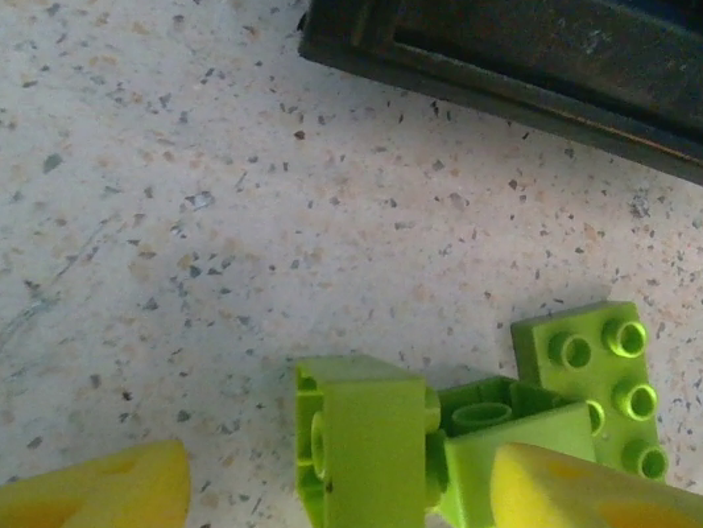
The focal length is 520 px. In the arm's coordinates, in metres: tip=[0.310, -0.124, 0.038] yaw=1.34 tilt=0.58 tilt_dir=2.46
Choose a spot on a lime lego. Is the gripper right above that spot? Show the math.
Lime lego: at (359, 466)
Where the gripper would land: (339, 469)
Gap right in the picture ≈ 0.003 m
Gap up in the picture ≈ 0.001 m
Picture right, in the arm's axes = (cos(yaw), sin(yaw)) = (cos(1.34), sin(1.34)) = (0.229, 0.973)
Picture up, in the arm's axes = (-sin(yaw), cos(yaw)) = (-0.973, 0.229)
Move = gap right × picture right + gap up × picture up = 0.003 × (0.229, 0.973) + 0.001 × (-0.973, 0.229) = (0.000, 0.003) m
Goal = tip + move = (0.310, -0.124) + (0.000, 0.003) = (0.310, -0.121) m
Distance to move = √(0.000² + 0.003²) = 0.003 m
Lined up (within 0.02 m)? 0.003 < 0.02, so yes
